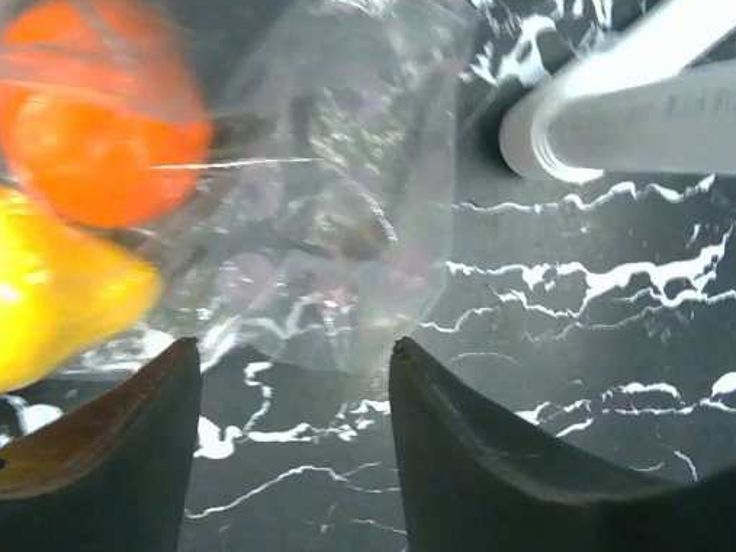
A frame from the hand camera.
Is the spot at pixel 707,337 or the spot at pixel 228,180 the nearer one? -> the spot at pixel 228,180
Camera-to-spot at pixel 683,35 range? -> 25.0 cm
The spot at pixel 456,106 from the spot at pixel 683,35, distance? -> 8.7 cm
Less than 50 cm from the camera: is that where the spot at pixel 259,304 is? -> yep
